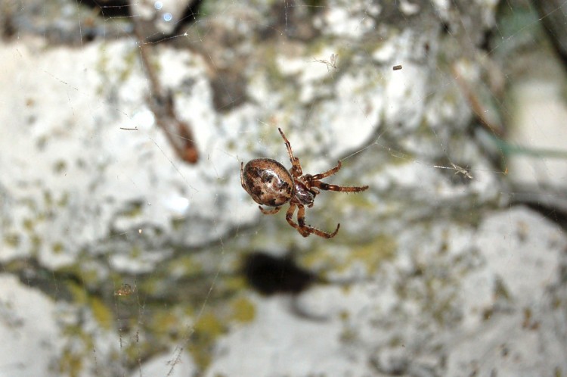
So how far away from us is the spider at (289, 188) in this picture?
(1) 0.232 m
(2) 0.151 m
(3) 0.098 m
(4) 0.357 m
3
